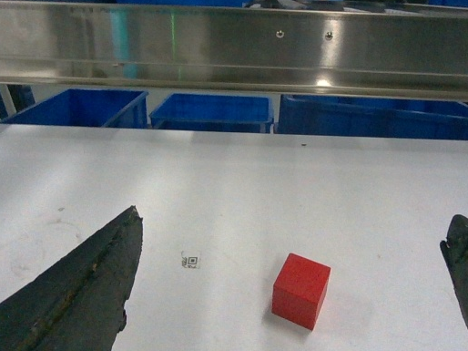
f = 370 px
Before the grasp: does the magnetic block fit within a 0.9 in grip aperture? (yes/no)
Answer: no
What's the range from the camera to the magnetic block (inches)? Answer in a sentence.
Answer: The camera is 10.8 in from the magnetic block.
How far away from the viewer does the table sit (inches)? Tell me briefly.
Answer: Approximately 17.3 in.
